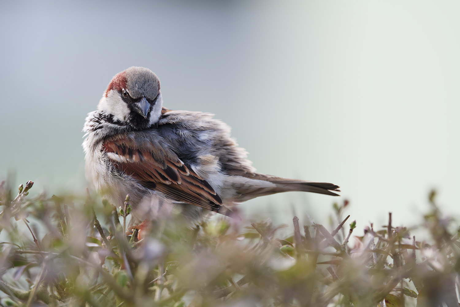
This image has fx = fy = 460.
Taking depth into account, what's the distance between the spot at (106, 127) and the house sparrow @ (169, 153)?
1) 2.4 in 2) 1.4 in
2) 1.4 in

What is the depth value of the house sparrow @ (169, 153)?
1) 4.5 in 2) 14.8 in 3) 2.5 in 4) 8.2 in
4) 8.2 in

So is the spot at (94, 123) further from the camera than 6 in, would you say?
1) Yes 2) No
1) Yes

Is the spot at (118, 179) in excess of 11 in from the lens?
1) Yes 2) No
2) No

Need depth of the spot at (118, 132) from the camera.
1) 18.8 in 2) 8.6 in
2) 8.6 in

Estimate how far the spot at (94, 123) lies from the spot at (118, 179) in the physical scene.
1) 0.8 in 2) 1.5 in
2) 1.5 in

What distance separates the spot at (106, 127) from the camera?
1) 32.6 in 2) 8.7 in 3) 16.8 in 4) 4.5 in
2) 8.7 in

